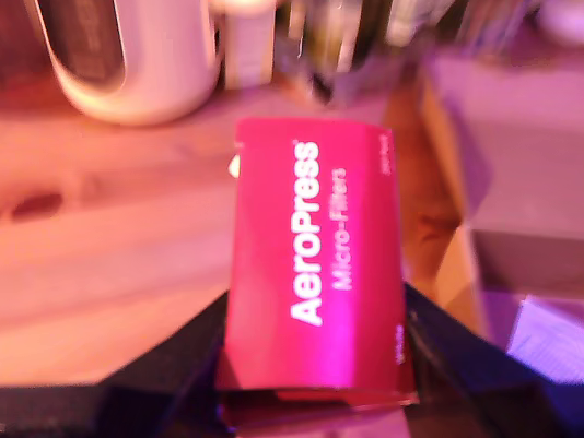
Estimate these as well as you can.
length estimate for the red AeroPress filter carton at pixel (x=315, y=348): 6.6 cm.
the red AeroPress filter carton at pixel (x=315, y=348) measured width: 3.7 cm.
